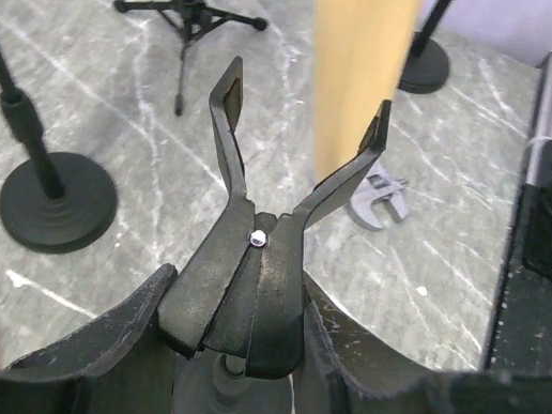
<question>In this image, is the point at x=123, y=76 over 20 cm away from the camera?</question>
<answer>yes</answer>
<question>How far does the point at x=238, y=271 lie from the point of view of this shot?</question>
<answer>approximately 11.6 cm</answer>
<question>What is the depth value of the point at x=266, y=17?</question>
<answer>approximately 64.4 cm</answer>
